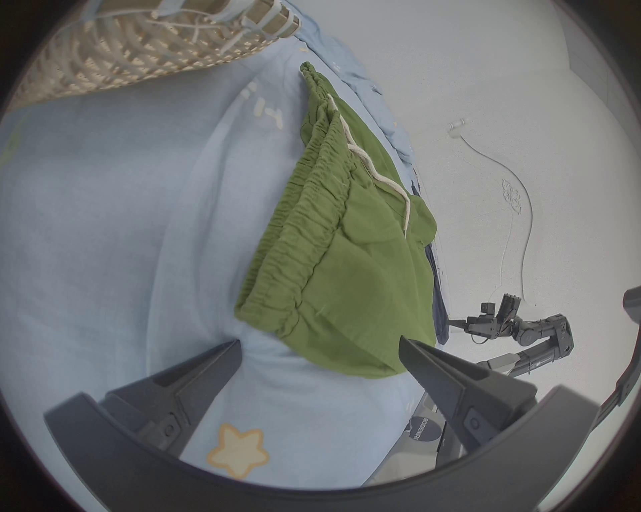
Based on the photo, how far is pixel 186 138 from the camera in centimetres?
6.9

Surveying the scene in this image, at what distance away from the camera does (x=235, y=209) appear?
89 mm

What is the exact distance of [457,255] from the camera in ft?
2.67

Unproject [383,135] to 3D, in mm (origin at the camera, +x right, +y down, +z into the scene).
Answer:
(256, -494, 593)

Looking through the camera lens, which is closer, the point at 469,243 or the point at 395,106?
the point at 469,243

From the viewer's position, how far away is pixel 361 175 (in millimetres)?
129

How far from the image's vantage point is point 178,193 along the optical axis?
0.217 ft

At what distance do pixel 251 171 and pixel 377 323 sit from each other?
136 millimetres

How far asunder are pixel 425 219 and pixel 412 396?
1.314 ft

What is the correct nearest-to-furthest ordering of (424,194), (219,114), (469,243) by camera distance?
(219,114) < (469,243) < (424,194)

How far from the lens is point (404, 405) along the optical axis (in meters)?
0.20

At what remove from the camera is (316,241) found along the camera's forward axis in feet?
0.31

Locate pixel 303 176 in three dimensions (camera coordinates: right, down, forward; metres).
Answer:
(-0.011, -0.052, 0.106)

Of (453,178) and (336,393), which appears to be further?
(453,178)

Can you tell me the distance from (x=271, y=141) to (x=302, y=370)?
16.8 cm

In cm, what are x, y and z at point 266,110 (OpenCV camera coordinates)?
(-4.7, -12.6, 11.9)

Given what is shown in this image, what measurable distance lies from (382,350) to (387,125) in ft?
2.66

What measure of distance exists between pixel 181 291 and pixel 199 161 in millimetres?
69

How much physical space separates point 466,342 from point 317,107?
3.572 ft

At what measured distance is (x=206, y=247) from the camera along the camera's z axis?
0.243 ft

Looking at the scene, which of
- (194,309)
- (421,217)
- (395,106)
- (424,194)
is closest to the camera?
(194,309)

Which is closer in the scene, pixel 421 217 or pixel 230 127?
pixel 230 127

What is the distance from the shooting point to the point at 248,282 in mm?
86
